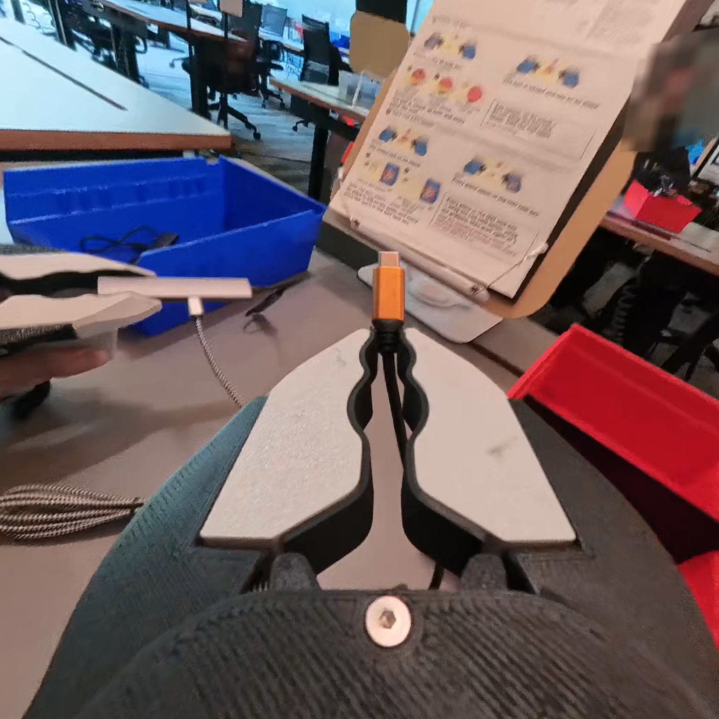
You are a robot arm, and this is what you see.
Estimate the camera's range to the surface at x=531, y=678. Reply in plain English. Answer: Looking through the camera, the surface at x=531, y=678 is about 44mm away.
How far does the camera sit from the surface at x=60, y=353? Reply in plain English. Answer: In this image, the depth of the surface at x=60, y=353 is roughly 280mm.
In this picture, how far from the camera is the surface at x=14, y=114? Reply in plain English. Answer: The surface at x=14, y=114 is at a depth of 711mm.
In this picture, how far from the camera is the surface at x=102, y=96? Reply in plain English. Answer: The surface at x=102, y=96 has a depth from the camera of 923mm.
